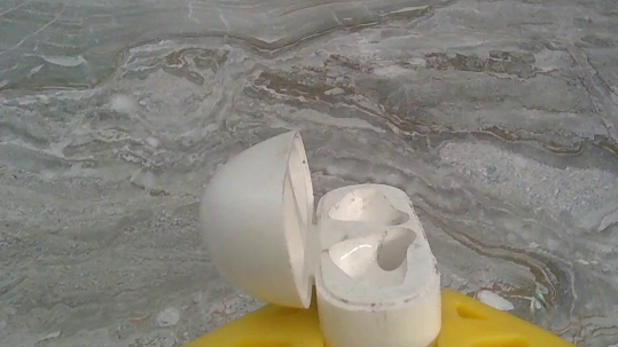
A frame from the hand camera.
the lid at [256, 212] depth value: 6.6 centimetres
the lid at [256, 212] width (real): 1.8 centimetres
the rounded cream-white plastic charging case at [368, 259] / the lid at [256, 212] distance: 2.0 centimetres
